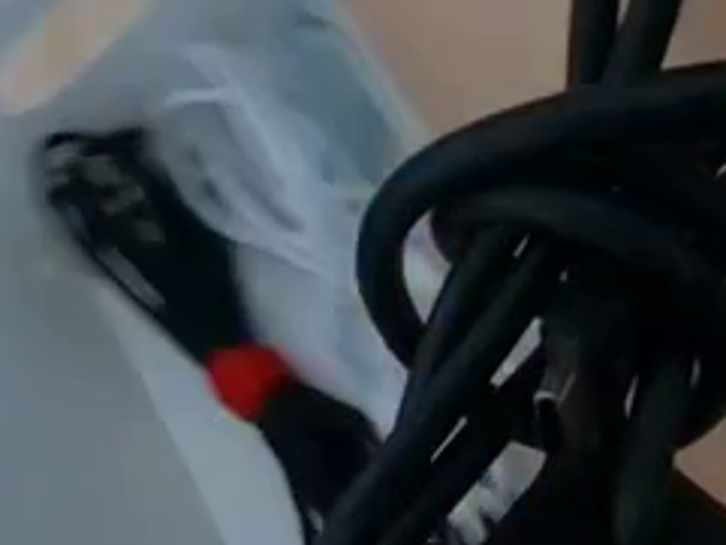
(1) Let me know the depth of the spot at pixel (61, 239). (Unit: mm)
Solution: ~304 millimetres
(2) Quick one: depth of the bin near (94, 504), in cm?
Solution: ~28.7 centimetres
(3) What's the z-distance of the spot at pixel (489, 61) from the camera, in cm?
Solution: ~28.3 centimetres
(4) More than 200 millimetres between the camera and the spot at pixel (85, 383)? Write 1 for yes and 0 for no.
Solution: 1
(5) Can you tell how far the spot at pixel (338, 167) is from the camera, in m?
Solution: ~0.266 metres
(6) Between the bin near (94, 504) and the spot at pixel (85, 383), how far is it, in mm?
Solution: ~35 millimetres
